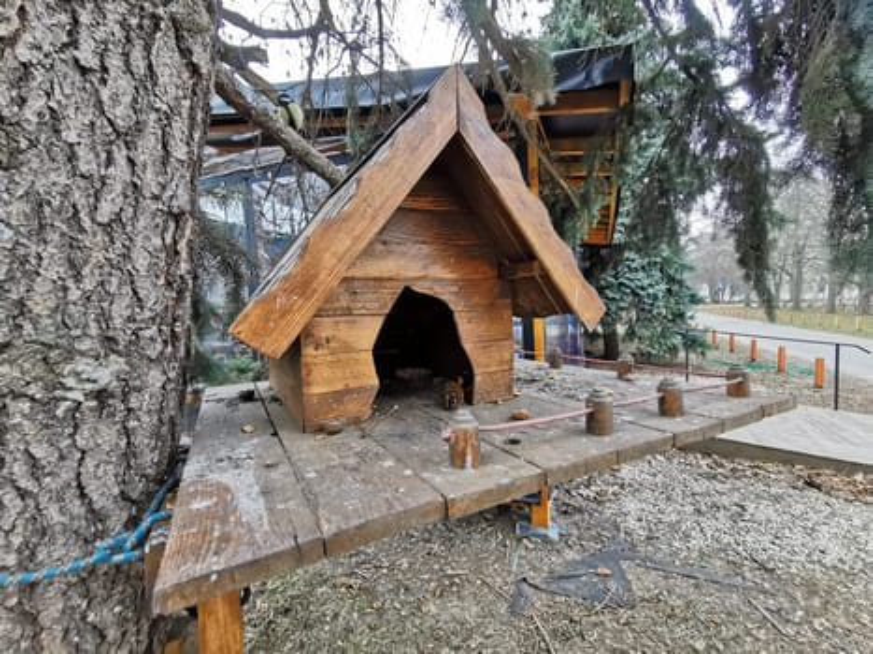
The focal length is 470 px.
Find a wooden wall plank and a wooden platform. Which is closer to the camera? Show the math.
Wooden wall plank: pixel (391, 290), depth ~ 93.4 cm
Wooden platform: pixel (384, 473), depth ~ 68.5 cm
Compare the depths: 68.5 < 93.4
Answer: wooden platform
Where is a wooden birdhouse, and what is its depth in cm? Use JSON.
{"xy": [414, 270], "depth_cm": 96.2}
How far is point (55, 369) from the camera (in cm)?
67.7
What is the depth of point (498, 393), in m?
1.07
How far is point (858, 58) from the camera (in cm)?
103.1
